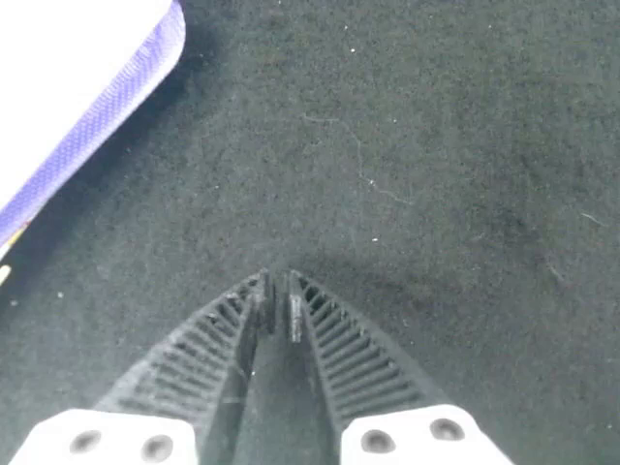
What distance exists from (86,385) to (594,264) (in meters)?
0.176

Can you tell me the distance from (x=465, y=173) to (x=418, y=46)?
0.168 ft

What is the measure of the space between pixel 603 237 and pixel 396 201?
0.078 m

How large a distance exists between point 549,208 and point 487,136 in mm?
35

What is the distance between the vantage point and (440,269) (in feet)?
0.498

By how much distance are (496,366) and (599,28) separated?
0.139 metres

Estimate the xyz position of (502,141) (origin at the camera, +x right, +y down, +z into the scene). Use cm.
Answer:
(6.8, -3.4, 16.1)

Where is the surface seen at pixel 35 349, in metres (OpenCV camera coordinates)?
(-0.087, 0.036, 0.134)

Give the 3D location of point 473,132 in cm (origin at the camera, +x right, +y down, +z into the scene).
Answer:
(5.7, -3.7, 16.1)

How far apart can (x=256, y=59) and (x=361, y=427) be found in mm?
128

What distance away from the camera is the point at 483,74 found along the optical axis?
16.5cm

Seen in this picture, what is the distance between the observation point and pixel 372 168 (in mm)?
155

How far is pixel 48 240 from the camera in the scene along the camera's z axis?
0.140 m

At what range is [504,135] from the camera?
0.531 ft

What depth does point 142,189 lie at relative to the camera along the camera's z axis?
0.477ft

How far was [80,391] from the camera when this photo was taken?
13.4cm

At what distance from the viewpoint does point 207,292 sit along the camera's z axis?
14.2 cm

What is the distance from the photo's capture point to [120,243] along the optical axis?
14.2cm
